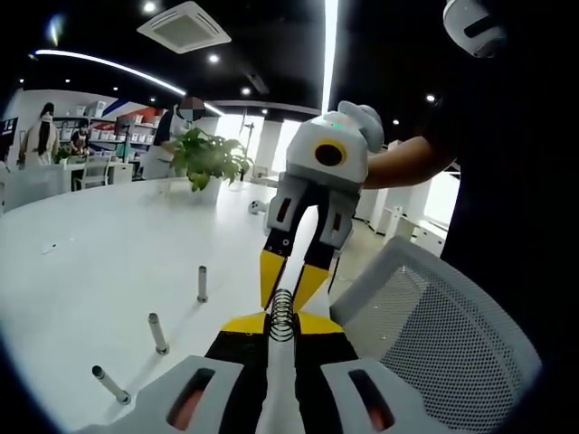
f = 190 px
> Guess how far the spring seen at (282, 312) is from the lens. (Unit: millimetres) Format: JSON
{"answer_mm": 131}
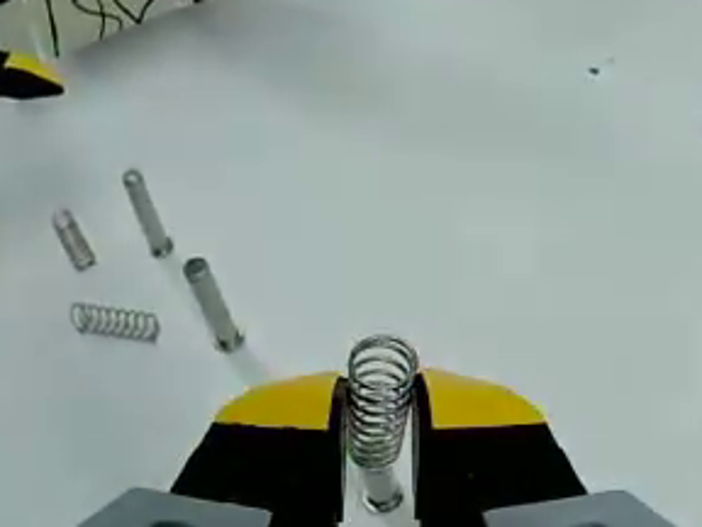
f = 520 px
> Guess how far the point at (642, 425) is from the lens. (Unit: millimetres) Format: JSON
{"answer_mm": 204}
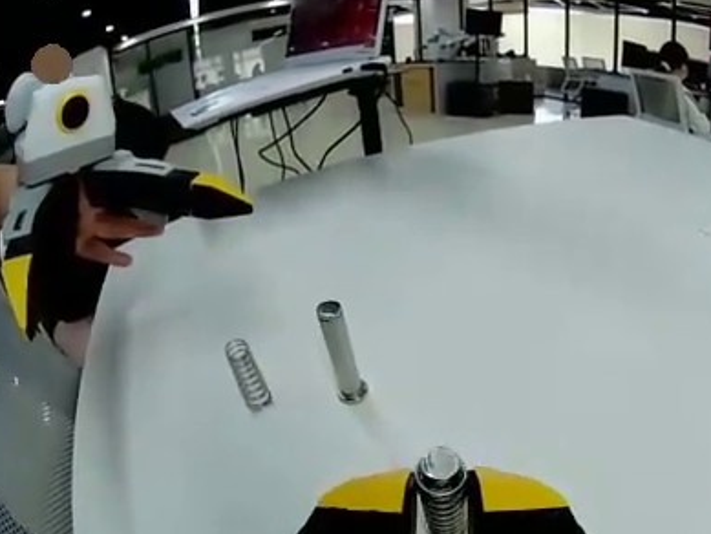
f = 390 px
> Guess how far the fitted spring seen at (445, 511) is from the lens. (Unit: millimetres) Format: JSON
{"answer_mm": 106}
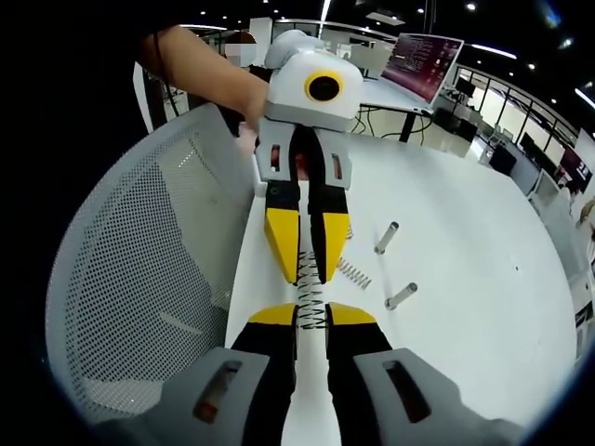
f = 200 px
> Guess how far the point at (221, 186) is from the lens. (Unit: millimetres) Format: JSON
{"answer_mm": 271}
